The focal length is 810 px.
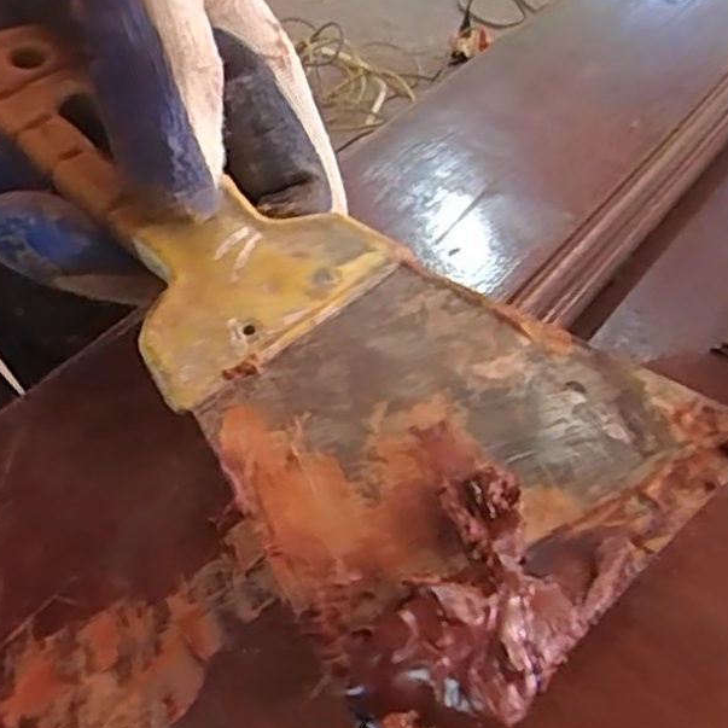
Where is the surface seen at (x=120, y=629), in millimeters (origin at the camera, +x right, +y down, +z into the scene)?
(-49, 54, 159)

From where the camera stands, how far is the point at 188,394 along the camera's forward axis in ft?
0.509

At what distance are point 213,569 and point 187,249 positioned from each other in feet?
0.224

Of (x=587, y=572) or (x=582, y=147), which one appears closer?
(x=587, y=572)

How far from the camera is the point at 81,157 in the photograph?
18.8cm

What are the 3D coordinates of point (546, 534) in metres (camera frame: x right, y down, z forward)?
(0.032, 0.030, 0.142)

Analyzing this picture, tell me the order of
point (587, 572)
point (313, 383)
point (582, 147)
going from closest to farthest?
point (587, 572) → point (313, 383) → point (582, 147)

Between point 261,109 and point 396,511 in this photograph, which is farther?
point 261,109

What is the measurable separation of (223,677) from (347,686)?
39 mm

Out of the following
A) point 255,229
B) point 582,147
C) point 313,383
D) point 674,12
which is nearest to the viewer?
point 313,383

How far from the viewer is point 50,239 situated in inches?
6.79

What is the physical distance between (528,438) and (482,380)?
0.015m

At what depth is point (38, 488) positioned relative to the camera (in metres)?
0.183

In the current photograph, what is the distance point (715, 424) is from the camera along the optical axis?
0.157 metres

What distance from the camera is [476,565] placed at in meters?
0.135

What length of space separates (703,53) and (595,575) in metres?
0.257

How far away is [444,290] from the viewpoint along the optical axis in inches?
6.98

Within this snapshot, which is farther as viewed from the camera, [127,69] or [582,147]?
[582,147]

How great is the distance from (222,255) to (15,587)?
83 mm

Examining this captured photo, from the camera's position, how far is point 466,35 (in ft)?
5.837

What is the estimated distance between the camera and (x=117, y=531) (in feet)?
0.574

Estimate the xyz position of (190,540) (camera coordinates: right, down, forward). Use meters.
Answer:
(-0.038, 0.039, 0.174)
